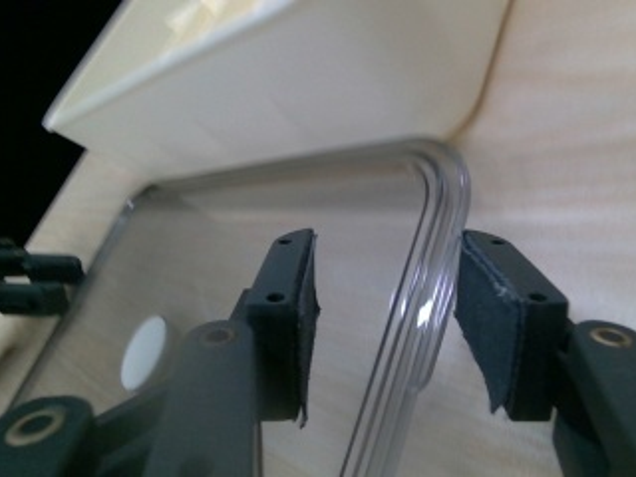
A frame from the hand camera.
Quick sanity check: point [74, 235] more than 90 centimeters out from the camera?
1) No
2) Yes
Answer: 1
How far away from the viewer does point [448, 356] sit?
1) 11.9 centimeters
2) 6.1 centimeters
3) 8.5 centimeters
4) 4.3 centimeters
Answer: 1
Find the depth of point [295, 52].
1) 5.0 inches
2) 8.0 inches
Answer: 1
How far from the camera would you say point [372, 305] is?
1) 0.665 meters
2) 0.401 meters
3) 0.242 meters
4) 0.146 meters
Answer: 4
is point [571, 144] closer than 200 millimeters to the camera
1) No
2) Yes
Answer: 2
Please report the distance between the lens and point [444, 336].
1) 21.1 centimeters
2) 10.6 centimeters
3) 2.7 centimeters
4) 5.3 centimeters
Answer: 2
